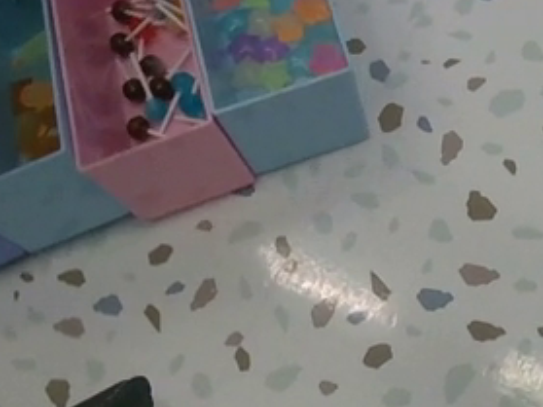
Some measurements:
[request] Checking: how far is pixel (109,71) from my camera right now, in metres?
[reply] About 0.491 m.
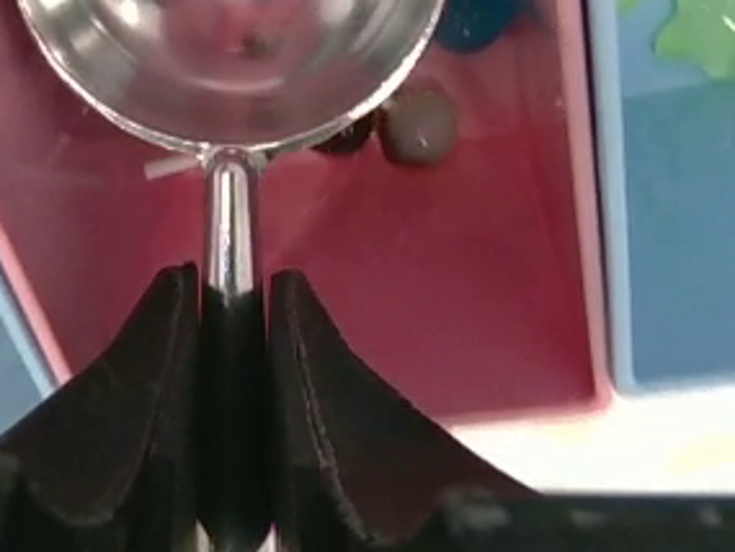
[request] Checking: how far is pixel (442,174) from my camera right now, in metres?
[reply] About 0.187 m.
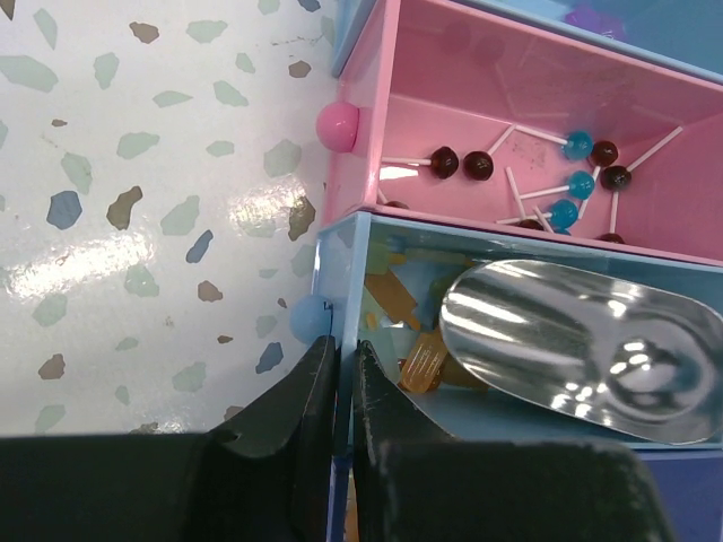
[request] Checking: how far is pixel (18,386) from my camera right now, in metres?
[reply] About 0.172 m.
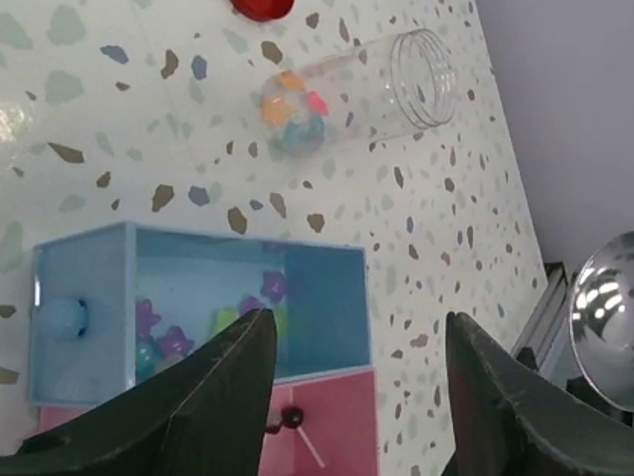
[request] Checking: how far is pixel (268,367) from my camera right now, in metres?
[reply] About 0.139 m.
